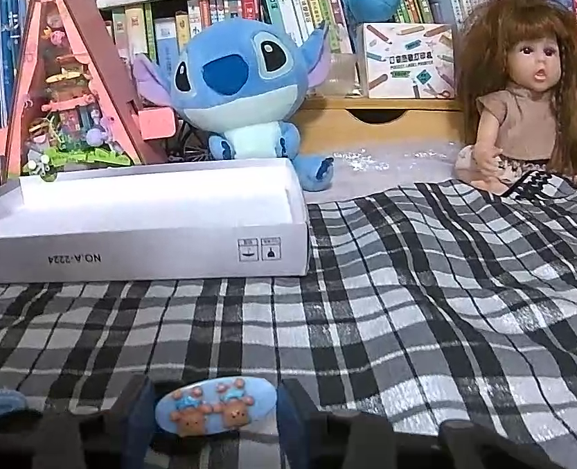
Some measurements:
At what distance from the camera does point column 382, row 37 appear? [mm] 608 millimetres.
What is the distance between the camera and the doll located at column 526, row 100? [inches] 21 inches.
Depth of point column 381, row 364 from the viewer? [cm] 23 centimetres.
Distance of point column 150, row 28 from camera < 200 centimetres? Yes.
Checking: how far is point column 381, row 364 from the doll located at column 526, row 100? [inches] 17 inches.
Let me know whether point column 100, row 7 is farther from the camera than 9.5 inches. Yes.
